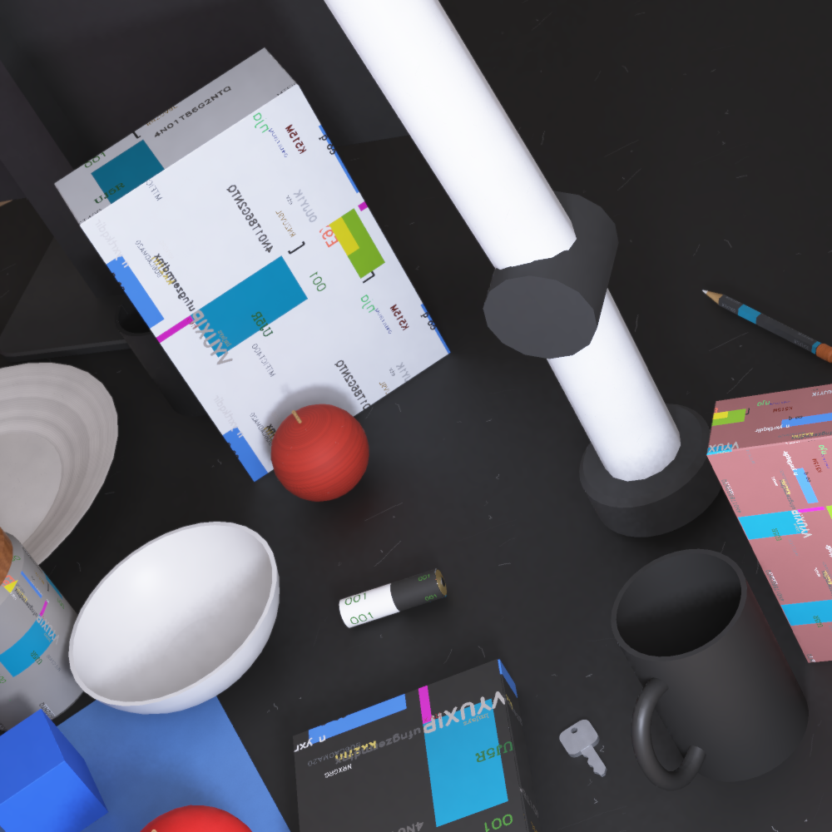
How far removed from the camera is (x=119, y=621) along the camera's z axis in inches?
58.16

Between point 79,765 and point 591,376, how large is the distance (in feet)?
1.311

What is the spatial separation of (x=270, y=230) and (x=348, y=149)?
1.153 feet

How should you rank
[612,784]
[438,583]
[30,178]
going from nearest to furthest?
1. [612,784]
2. [438,583]
3. [30,178]

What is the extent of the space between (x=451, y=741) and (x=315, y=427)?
0.276 metres

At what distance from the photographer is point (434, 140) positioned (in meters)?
1.191

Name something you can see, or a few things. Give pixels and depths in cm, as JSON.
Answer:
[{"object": "bowl", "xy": [177, 619], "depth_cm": 148.3}, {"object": "pencil", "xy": [772, 325], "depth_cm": 143.9}]

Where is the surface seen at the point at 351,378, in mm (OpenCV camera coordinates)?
(-44, -25, 1547)

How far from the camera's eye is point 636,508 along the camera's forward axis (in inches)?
52.94

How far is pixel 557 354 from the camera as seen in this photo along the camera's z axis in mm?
1274

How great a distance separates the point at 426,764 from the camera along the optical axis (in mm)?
1278

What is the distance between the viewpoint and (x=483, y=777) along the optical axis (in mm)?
1254

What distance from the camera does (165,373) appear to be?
1.612m

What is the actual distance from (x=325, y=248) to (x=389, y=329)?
0.083 metres

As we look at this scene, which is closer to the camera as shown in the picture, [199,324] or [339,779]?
[339,779]

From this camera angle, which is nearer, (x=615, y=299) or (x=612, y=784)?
(x=612, y=784)

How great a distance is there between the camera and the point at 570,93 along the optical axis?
1727mm

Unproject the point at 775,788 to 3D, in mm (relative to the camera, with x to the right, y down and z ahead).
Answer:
(188, 195, 1200)
